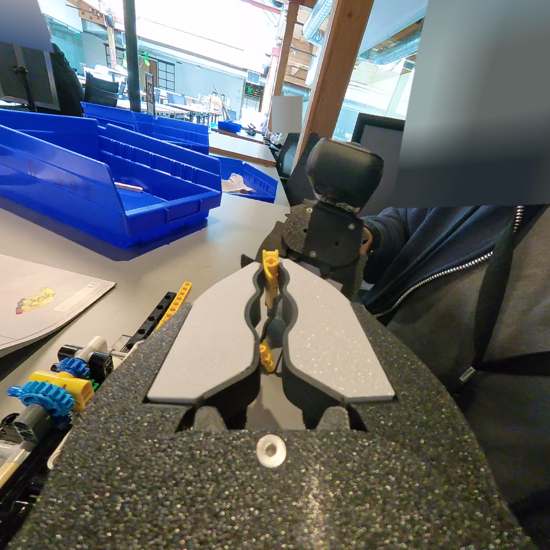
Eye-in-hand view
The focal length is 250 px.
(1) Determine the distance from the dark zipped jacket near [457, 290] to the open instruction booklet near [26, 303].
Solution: Close to 38 cm.
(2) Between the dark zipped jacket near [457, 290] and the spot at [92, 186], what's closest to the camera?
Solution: It's the dark zipped jacket near [457, 290].
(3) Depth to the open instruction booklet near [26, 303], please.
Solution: I'd say 21 cm.
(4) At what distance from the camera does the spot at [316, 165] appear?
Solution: The camera is 15 cm from the spot at [316, 165].
